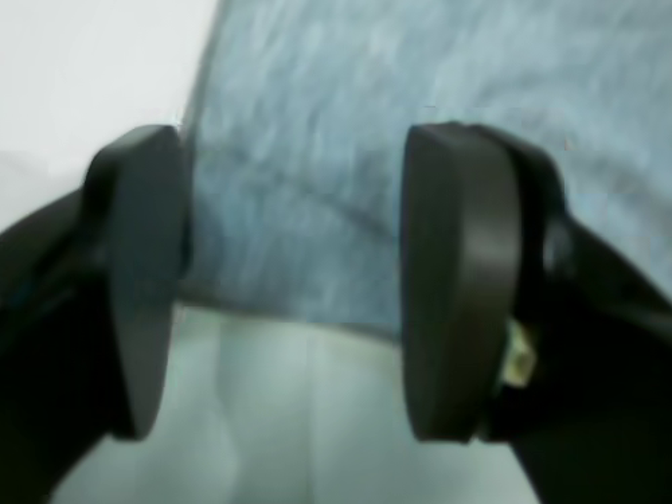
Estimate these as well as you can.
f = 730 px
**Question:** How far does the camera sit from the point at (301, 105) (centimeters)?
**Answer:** 16.3 centimeters.

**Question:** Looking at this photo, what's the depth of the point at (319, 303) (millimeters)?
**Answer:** 173 millimeters.

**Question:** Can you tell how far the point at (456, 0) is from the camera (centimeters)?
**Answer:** 18.4 centimeters.

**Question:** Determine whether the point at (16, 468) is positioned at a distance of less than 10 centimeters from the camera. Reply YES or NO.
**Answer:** YES.

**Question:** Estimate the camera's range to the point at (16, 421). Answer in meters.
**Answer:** 0.079 meters.

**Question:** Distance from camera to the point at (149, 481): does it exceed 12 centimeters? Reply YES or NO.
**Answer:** YES.

